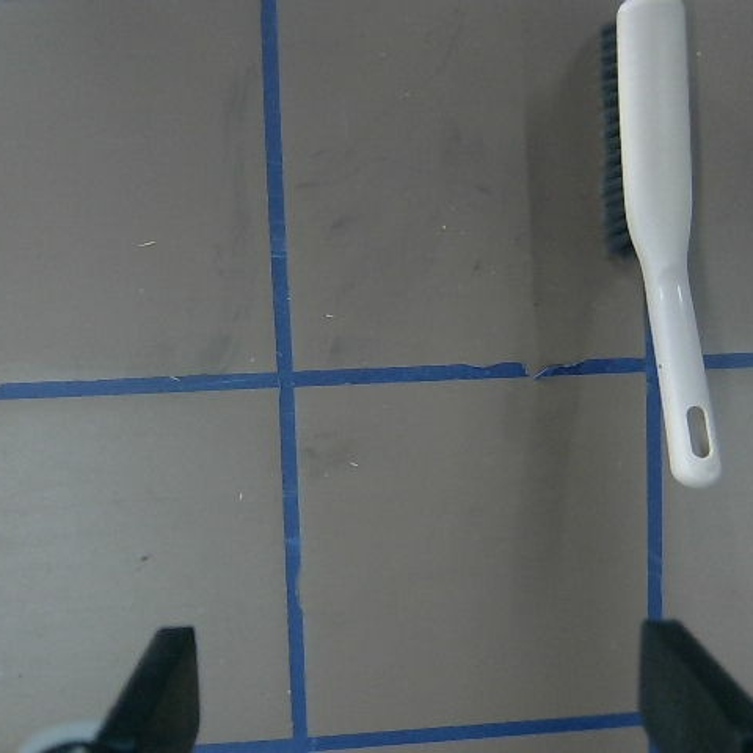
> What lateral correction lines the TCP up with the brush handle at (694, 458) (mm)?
right 161 mm
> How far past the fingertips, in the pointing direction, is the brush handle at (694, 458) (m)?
approx. 0.224 m
